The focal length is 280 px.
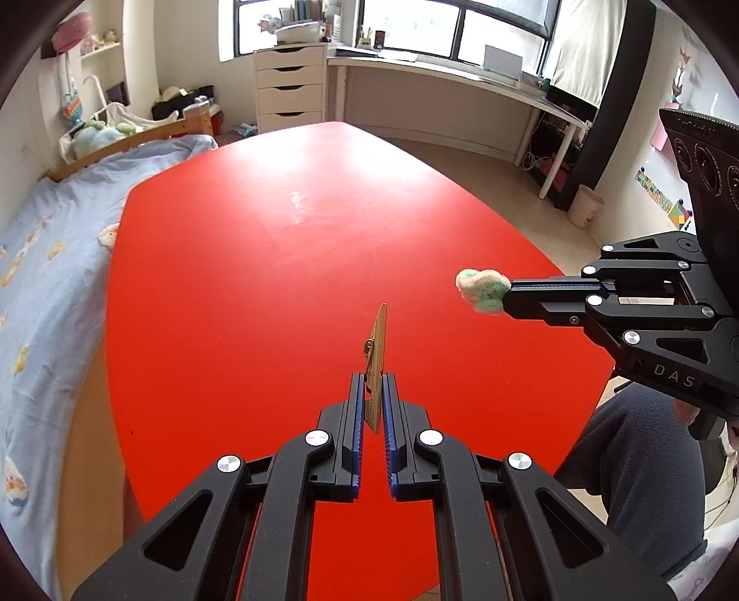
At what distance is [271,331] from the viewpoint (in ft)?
0.77

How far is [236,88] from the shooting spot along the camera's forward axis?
1332 mm

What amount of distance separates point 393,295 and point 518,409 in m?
0.16

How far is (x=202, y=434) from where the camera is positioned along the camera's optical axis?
17.5cm

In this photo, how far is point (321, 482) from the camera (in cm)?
6.5

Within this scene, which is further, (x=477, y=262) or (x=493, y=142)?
(x=493, y=142)

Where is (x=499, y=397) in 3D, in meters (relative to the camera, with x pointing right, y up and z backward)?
(0.107, -0.072, -0.217)

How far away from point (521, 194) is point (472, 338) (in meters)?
1.65

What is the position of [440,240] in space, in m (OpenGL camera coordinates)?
(0.082, 0.087, -0.327)

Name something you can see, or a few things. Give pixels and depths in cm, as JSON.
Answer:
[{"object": "crumpled wad", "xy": [483, 289], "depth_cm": 13.6}, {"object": "worktop", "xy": [240, 287], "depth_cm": 26.0}, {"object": "clothespin", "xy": [377, 342], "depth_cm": 12.8}]

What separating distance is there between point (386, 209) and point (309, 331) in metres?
0.20

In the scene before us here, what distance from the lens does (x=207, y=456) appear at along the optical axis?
0.544 feet

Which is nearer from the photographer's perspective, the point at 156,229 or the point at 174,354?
the point at 174,354

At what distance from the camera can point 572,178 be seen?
1.24m

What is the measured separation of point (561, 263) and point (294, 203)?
127.8 centimetres

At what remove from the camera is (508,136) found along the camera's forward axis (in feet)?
5.25

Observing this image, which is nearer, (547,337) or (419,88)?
(547,337)

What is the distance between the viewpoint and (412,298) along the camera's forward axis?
0.27 m
